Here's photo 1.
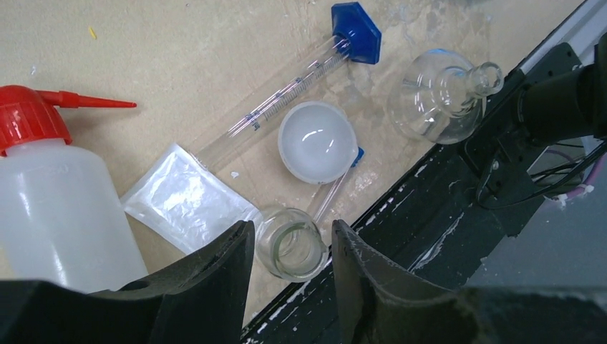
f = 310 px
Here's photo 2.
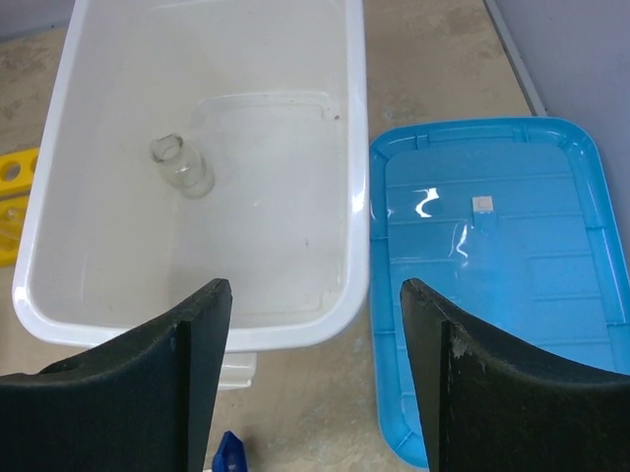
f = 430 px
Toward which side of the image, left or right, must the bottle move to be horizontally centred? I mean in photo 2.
right
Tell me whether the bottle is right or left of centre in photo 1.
right
